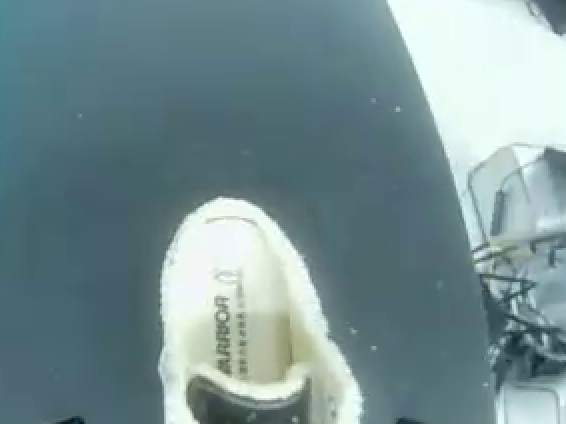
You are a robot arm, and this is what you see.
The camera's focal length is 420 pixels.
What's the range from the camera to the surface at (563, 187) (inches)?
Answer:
The surface at (563, 187) sits about 34.5 inches away.
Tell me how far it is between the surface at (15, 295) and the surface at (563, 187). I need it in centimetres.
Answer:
Around 108.4 centimetres.
